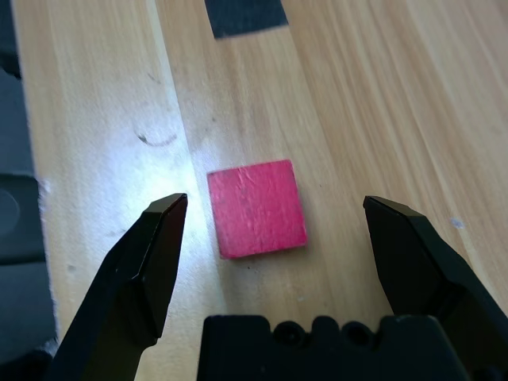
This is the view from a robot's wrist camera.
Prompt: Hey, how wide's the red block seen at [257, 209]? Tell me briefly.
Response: Something like 1.5 in.

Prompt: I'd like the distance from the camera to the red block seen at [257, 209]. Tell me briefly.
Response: Its depth is about 5.5 in.

